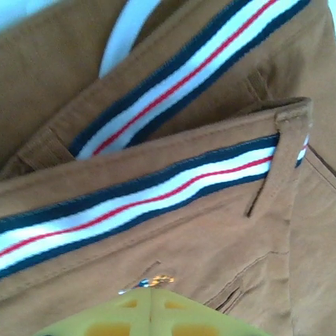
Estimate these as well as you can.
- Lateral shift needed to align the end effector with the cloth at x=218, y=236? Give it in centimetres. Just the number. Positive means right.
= 3.6
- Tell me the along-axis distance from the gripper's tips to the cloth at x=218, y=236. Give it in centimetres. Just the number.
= 7.2
